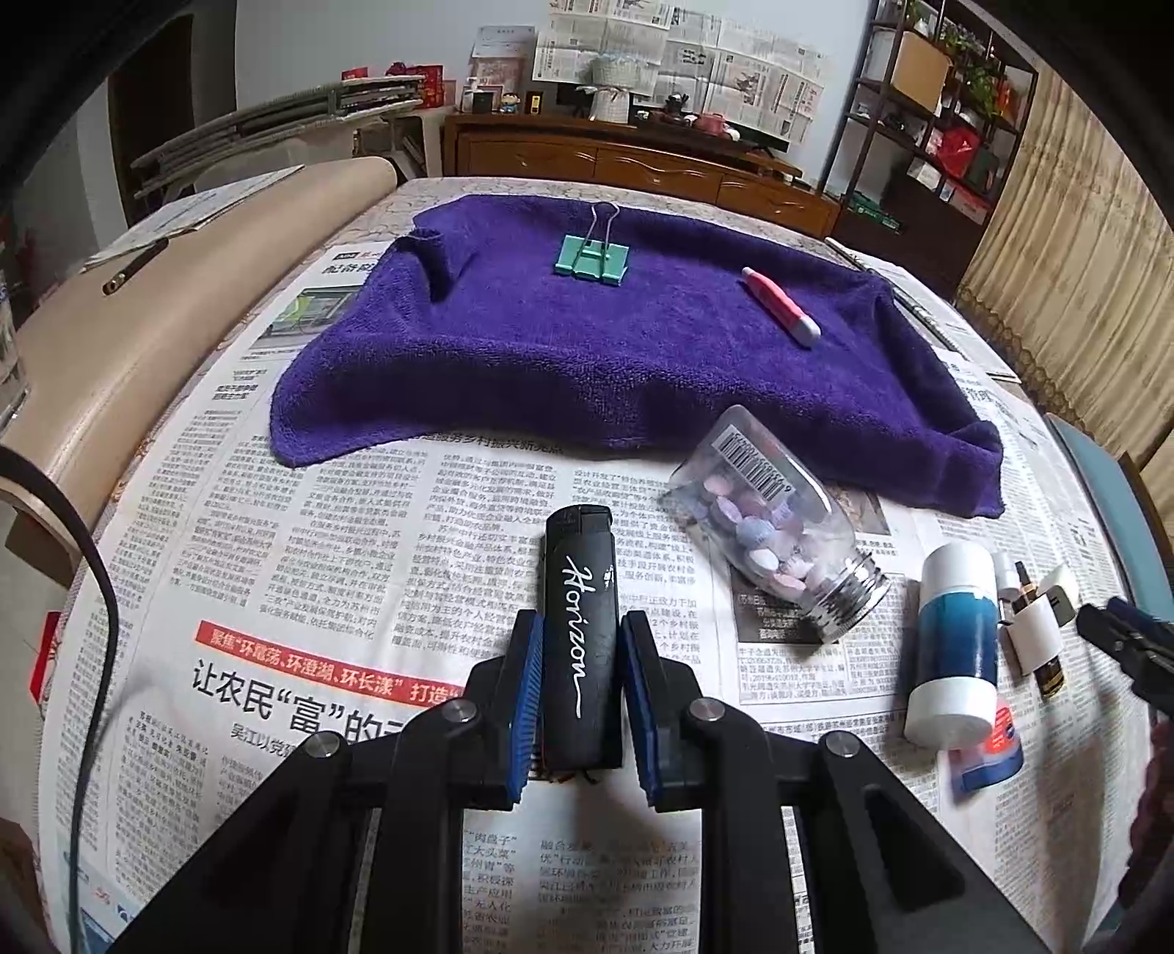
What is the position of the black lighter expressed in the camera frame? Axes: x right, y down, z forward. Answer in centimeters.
(0.0, 2.4, 11.6)

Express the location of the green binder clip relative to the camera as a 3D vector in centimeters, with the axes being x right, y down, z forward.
(0.8, -15.3, 24.5)

